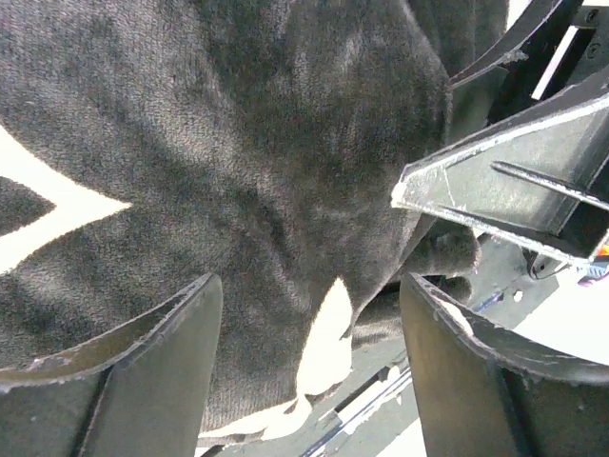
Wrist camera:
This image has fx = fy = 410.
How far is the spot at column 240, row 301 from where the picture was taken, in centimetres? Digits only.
20.3
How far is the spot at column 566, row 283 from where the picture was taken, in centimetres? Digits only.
46.9
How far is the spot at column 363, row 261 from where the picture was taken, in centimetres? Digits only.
22.2
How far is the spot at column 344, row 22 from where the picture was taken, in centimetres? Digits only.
18.2
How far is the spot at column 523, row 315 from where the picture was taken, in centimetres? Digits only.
44.0
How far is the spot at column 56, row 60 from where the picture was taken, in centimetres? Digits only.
15.8
